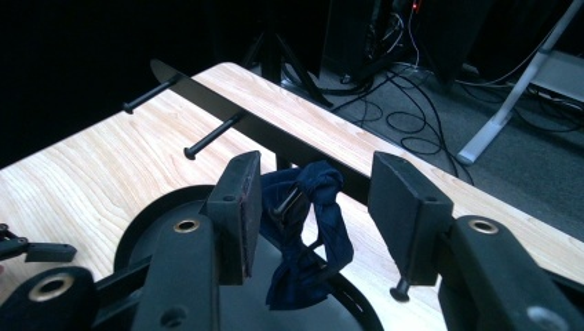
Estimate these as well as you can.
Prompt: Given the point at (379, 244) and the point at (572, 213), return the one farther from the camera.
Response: The point at (572, 213).

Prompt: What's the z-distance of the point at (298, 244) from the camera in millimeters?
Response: About 203 mm.

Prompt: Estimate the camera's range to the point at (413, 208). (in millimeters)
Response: About 75 mm.

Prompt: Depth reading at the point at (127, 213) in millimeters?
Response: About 368 mm.

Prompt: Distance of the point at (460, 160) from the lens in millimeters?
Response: About 1274 mm.

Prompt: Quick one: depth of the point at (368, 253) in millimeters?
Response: About 331 mm.

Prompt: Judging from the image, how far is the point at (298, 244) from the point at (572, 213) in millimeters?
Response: About 1398 mm.

